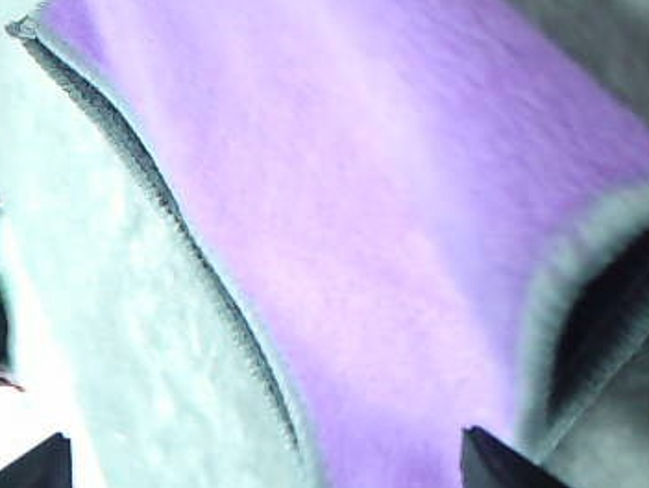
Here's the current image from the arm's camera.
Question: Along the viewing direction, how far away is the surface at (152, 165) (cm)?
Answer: 25.6 cm

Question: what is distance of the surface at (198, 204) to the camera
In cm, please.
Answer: 22.8 cm

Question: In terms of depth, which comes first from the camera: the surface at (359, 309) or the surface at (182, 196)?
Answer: the surface at (359, 309)

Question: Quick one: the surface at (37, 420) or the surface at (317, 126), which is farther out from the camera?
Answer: the surface at (37, 420)

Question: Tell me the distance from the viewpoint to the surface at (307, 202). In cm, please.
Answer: 18.2 cm

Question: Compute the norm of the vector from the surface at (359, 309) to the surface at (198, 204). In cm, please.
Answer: 7.6 cm

